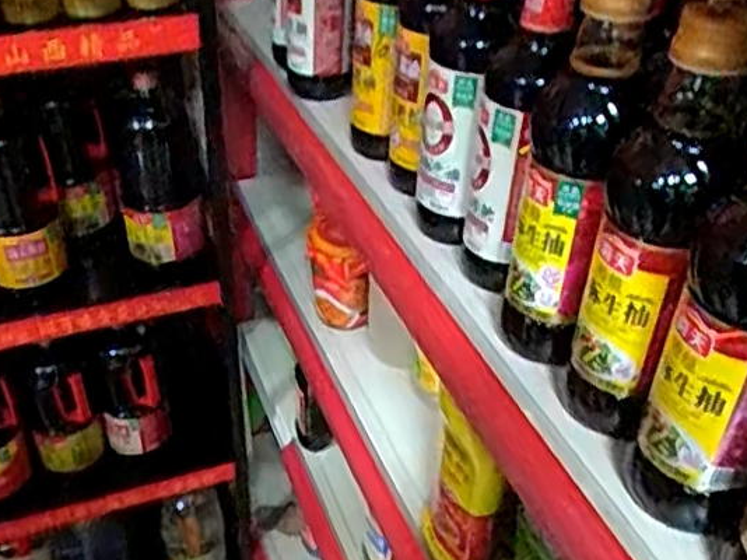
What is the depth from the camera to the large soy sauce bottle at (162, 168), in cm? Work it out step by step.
Edges: (150, 68), (166, 266)
True span across the line of sight ≈ 27.5 cm
Span in pixels = sqrt((166 - 150)^2 + (266 - 68)^2) = 199 px
Focal length ≈ 850 px
Depth = focal length * true span / span in pixels = 850 * 27.5 / 199 = 117.5 cm
